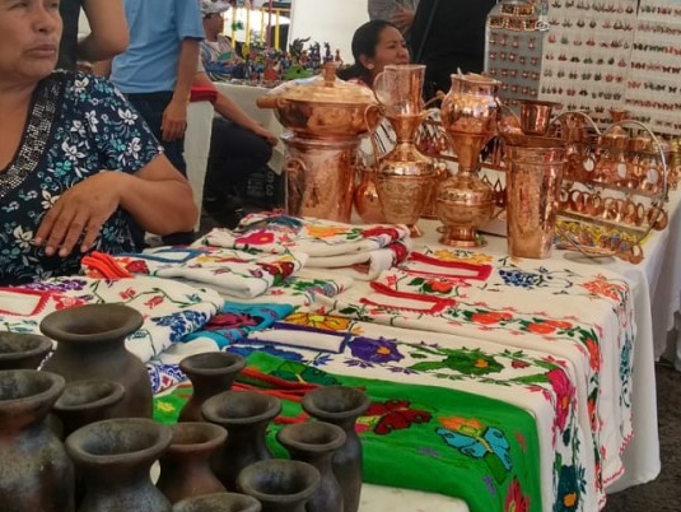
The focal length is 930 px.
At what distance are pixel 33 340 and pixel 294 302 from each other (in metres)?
0.78

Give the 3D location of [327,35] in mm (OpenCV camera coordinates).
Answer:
(-109, -1889, 7933)

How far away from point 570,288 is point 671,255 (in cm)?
112

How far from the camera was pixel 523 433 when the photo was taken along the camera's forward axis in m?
1.13

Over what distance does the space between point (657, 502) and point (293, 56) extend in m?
3.94

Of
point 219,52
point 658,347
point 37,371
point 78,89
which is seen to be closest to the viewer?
point 37,371

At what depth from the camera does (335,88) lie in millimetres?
2021

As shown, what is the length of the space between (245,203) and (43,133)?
3997 millimetres

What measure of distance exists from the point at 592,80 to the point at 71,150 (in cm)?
117

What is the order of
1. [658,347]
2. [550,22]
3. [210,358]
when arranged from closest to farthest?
[210,358] → [550,22] → [658,347]

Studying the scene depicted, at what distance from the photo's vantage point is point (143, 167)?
1.84m

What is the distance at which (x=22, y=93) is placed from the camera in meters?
1.73

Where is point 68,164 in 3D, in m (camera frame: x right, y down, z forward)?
(-0.50, -0.17, 1.73)

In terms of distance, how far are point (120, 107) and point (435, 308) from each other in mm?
745

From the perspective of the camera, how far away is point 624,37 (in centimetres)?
210

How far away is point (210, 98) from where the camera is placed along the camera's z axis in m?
4.75

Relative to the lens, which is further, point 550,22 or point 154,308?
point 550,22

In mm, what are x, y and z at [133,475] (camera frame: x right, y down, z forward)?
(-132, 140, 615)

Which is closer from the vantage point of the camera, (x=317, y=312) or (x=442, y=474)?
(x=442, y=474)

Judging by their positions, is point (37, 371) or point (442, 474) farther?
point (442, 474)

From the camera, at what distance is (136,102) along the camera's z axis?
401cm

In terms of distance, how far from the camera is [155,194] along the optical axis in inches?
70.5

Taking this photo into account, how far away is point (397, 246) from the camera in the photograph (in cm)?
181
